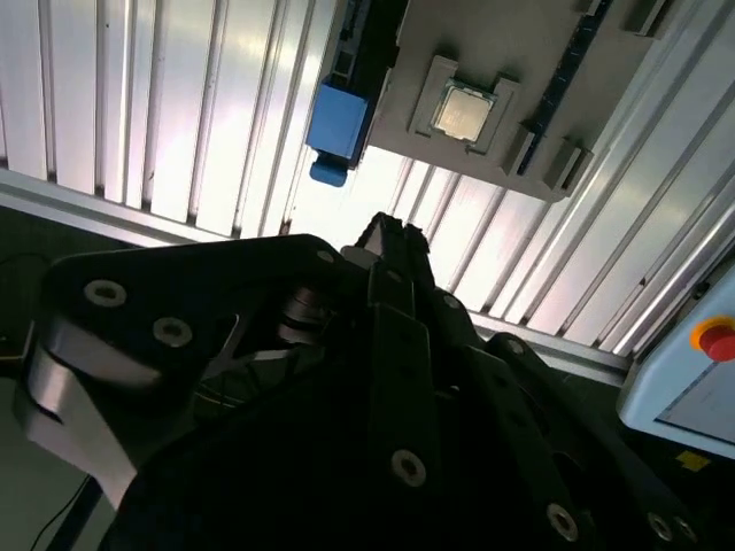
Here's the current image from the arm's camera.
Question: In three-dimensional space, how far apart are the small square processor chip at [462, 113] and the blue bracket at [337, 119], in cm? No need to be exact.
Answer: 16 centimetres

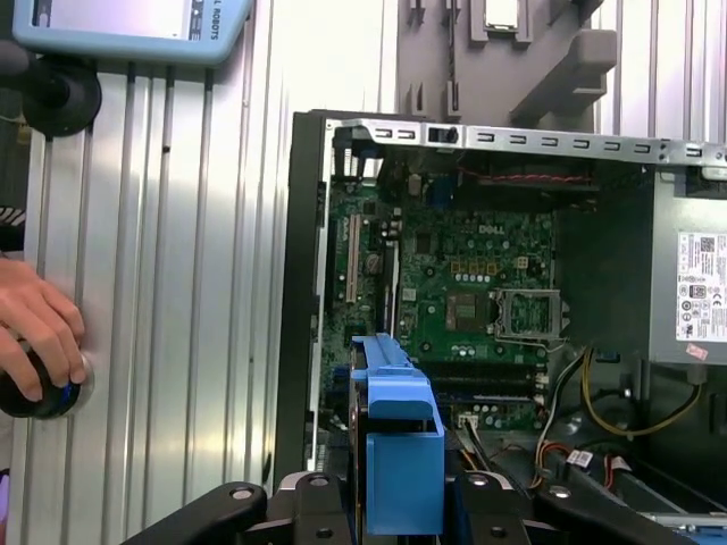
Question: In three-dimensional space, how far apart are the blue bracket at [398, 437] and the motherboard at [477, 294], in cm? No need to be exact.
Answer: 35 centimetres

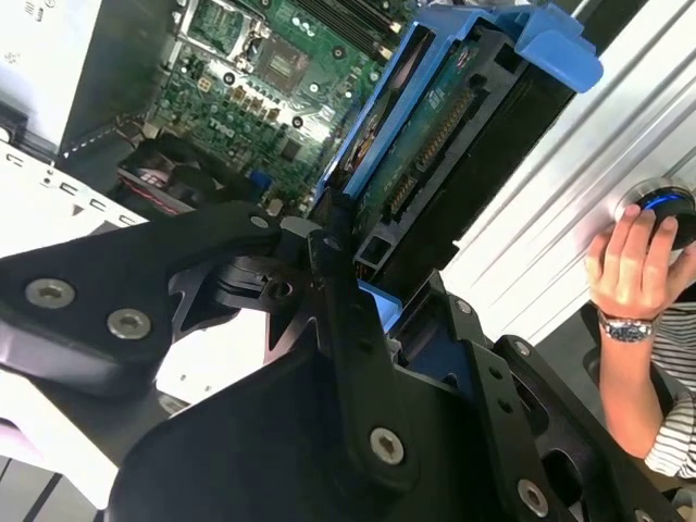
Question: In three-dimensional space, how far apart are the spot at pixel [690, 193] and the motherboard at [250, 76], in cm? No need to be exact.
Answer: 46 centimetres

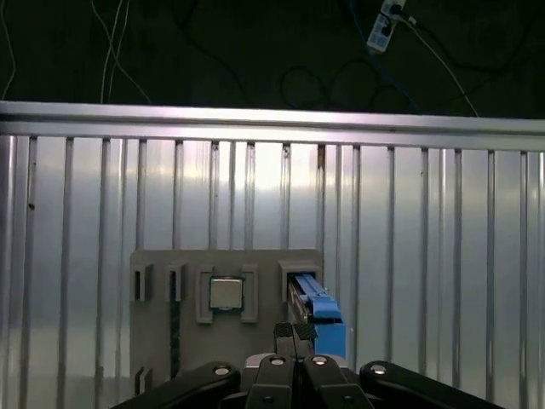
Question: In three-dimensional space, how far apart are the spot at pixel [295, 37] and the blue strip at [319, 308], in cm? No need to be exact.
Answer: 122 centimetres

